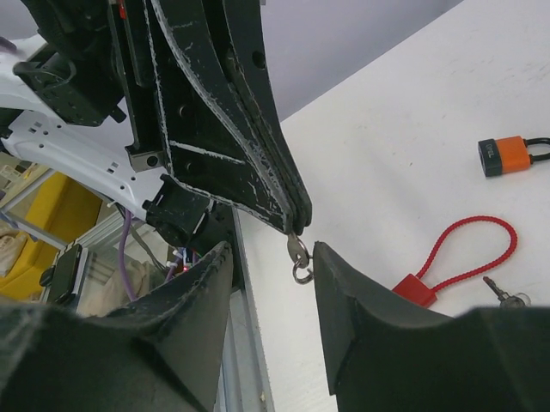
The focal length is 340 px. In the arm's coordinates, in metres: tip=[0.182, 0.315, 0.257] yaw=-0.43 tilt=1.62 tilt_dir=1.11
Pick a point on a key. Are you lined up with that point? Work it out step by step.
Key: pixel (509, 300)
Where the gripper would land if lowered vertically: (412, 383)
Offset right in the image ≈ 0.102 m
Offset up in the image ≈ 0.054 m
Image right, in the arm's axes = (cos(yaw), sin(yaw)) = (cos(-0.43), sin(-0.43)) = (0.909, -0.417)
Image up, in the arm's axes = (-sin(yaw), cos(yaw)) = (0.417, 0.909)
Move = offset right * image right + offset up * image up = 0.102 * (0.909, -0.417) + 0.054 * (0.417, 0.909) = (0.115, 0.007) m
Target = tip + move = (0.182, 0.315) + (0.115, 0.007) = (0.297, 0.322) m
Distance to move = sqrt(0.115^2 + 0.007^2) = 0.115 m
Lined up (within 0.02 m)? 0.115 >= 0.02, so no
